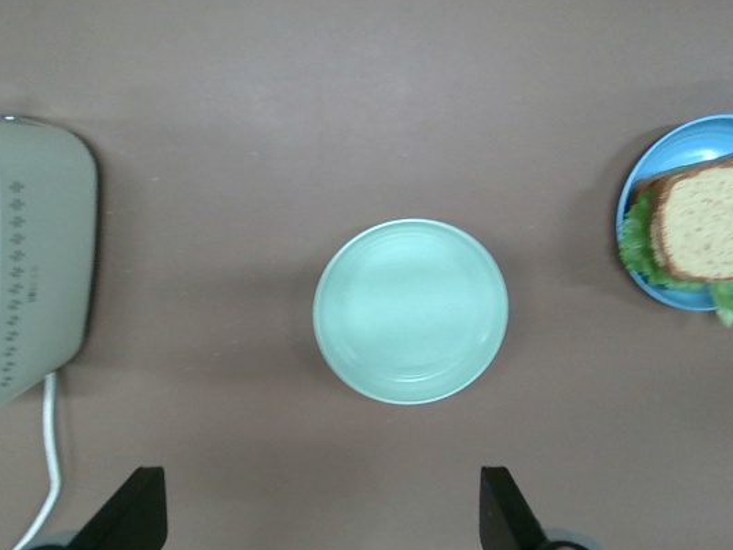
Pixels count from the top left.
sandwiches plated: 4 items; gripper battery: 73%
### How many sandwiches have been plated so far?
4 items

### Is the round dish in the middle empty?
Yes, it's empty

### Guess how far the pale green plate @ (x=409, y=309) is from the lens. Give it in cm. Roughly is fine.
57

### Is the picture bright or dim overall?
Somewhat dim

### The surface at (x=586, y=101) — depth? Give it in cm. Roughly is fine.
54

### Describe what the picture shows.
A camera looks down on a plain grey-brown surface with a pale green plate in the middle, a sandwich with lettuce on a blue dish at the right, a pale appliance with a white cord at the left, and two dark gripper fingers at the bottom.

